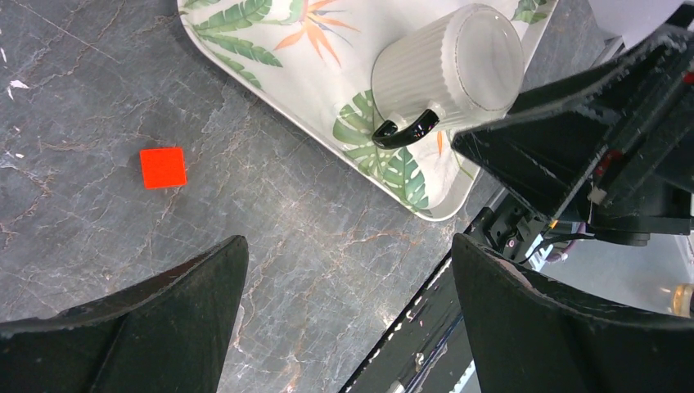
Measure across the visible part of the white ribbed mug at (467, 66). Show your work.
Real size: about 12.2 cm
Endpoints: (373, 94), (522, 50)
Size in pixels = sqrt((522 - 373)^2 + (94 - 50)^2) = 155 px
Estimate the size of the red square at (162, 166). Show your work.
Real size: about 2.5 cm
Endpoints: (161, 148), (165, 187)
Size in pixels = sqrt((165 - 161)^2 + (187 - 148)^2) = 39 px
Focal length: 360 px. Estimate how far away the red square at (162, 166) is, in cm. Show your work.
Distance from the camera = focal length * real size / size in pixels = 360 * 2.5 / 39 = 23.1 cm
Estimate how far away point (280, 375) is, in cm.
29.7
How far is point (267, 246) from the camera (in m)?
0.29
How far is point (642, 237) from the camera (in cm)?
32.0
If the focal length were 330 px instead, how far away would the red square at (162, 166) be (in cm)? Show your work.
Distance from the camera = focal length * real size / size in pixels = 330 * 2.5 / 39 = 21.2 cm
